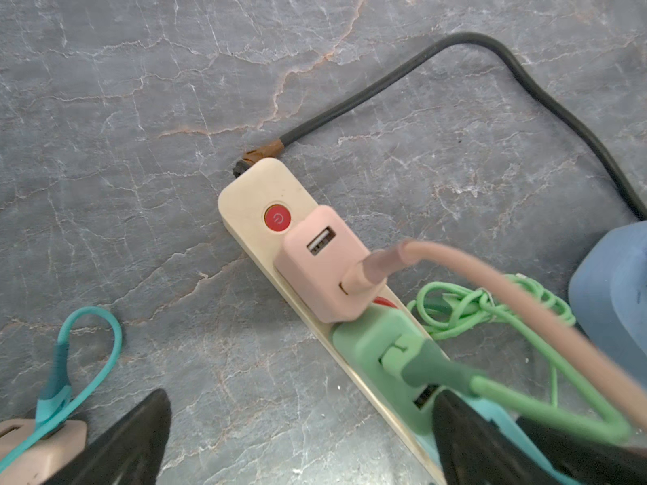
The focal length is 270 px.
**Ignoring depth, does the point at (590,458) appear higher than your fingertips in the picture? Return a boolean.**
false

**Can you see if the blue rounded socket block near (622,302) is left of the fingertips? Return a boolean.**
false

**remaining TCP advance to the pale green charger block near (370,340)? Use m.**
roughly 0.011 meters

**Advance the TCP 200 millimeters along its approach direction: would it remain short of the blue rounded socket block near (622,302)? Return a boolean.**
false

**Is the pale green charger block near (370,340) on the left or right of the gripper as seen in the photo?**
right

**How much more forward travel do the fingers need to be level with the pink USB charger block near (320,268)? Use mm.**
roughly 24 millimeters

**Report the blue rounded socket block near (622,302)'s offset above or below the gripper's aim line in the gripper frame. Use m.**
0.022 meters down

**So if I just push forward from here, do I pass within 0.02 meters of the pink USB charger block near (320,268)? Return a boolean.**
false

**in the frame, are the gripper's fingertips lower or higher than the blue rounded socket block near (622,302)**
lower

